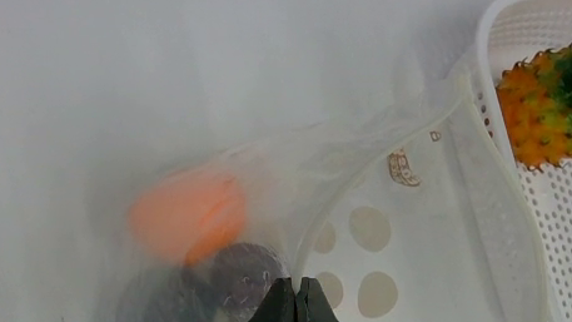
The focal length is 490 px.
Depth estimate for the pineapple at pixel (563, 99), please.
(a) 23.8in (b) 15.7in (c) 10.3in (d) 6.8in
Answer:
(b) 15.7in
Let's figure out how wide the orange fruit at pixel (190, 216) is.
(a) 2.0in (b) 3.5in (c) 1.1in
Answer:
(b) 3.5in
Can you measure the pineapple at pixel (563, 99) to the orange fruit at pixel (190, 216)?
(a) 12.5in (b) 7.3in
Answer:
(a) 12.5in
